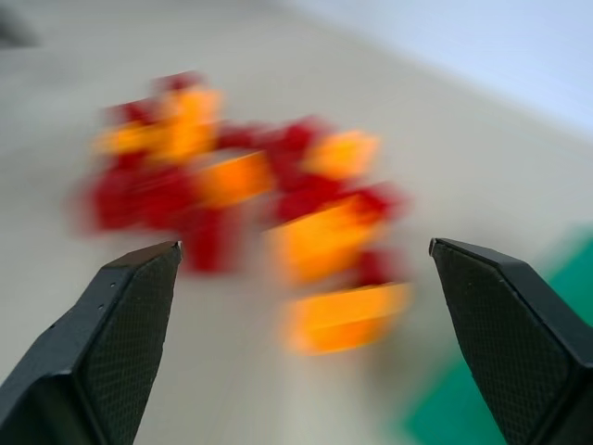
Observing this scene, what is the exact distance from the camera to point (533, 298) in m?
0.065

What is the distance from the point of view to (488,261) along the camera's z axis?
0.077m

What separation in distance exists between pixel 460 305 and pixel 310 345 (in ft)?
0.403

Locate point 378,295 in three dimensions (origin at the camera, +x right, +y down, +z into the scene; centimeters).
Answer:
(4.6, 3.9, 19.6)

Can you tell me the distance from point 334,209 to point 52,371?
0.656ft

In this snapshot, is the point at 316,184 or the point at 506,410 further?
the point at 316,184

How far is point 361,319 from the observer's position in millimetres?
189

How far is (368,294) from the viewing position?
0.196 m

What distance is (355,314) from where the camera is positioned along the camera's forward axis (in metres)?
0.190

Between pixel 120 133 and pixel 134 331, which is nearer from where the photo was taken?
pixel 134 331

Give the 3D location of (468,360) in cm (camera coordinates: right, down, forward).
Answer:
(4.1, 3.2, 8.4)

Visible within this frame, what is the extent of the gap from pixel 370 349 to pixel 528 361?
6.18 inches

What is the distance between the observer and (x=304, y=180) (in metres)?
0.271

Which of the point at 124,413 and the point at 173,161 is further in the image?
the point at 173,161

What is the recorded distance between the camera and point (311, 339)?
194 millimetres

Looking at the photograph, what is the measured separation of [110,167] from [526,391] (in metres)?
0.290

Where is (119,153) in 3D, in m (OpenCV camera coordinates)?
(-0.134, -0.053, 0.283)

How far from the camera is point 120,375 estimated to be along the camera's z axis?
0.065m

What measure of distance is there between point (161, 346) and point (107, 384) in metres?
0.023

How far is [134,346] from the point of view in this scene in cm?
7.0
